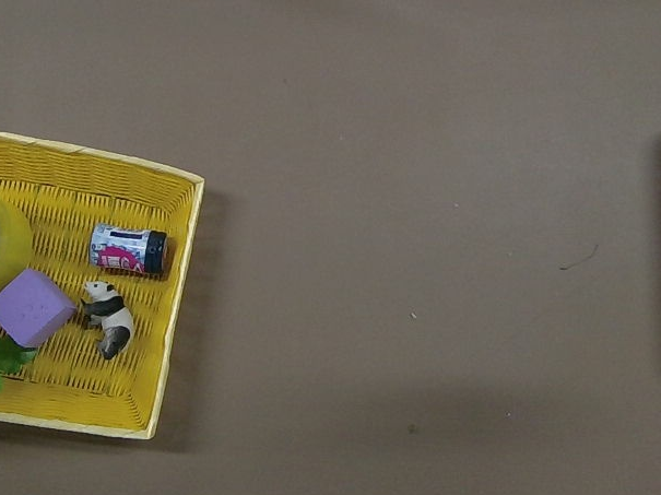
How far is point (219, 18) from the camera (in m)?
0.921
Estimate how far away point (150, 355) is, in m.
0.818
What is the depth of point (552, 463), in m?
0.848
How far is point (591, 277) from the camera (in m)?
0.879
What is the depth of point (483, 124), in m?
0.898
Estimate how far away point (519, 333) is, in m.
0.867
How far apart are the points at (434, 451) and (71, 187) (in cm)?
51.4
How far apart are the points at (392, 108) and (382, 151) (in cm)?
5.4
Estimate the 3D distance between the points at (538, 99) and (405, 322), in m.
0.313
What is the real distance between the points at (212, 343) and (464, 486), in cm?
32.8
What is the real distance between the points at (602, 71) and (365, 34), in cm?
29.0
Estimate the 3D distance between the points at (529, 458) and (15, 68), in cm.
75.4
